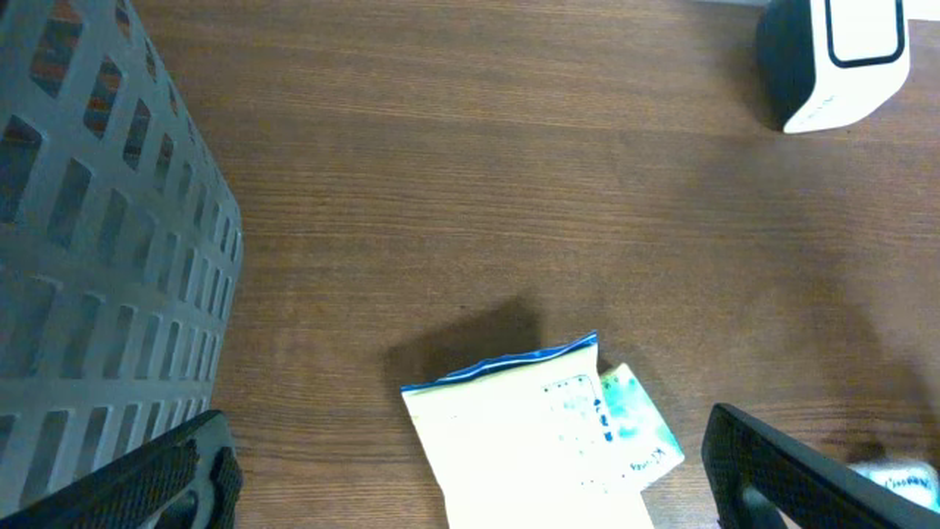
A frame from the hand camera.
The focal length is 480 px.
Q1. Does the grey slotted basket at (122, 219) appear on the left or right relative to the tool tip?
A1. Left

Q2. Distance from the jaw tips to the grey slotted basket along the approach axis? A rough figure will do.
A2. Roughly 4 inches

